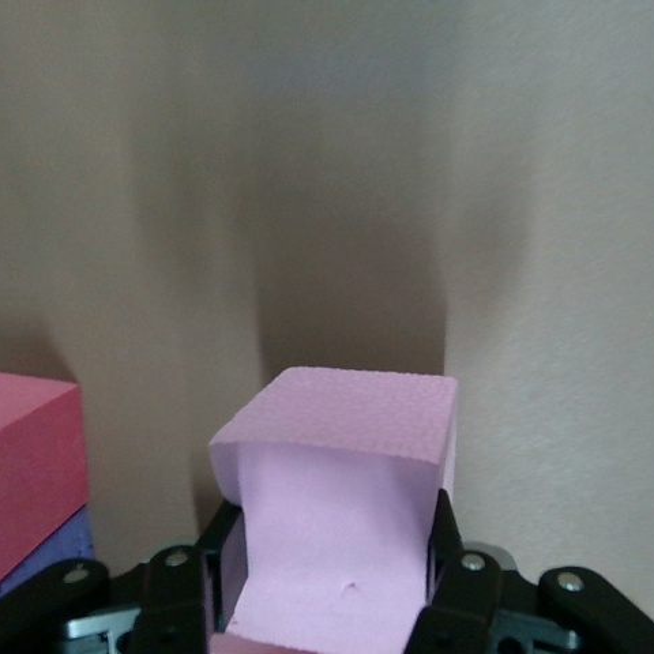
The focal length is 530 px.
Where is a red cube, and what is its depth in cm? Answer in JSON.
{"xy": [0, 470], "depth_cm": 19.6}
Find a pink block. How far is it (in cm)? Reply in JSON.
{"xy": [341, 491], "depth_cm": 12.8}
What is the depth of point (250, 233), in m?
0.204
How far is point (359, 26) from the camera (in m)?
0.178
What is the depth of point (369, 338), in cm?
20.7
